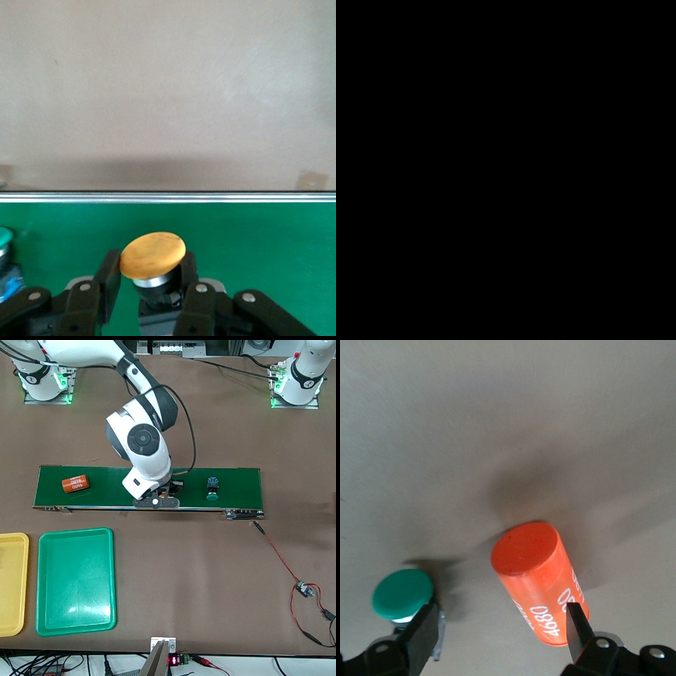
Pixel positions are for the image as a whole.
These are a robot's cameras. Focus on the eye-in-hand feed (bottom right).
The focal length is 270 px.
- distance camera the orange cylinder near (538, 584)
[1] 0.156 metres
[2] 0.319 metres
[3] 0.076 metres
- 1
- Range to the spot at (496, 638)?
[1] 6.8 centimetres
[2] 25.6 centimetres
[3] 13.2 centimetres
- 2
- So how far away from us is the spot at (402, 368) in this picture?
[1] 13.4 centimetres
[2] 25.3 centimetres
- 1
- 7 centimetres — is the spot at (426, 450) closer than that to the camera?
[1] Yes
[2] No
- 2
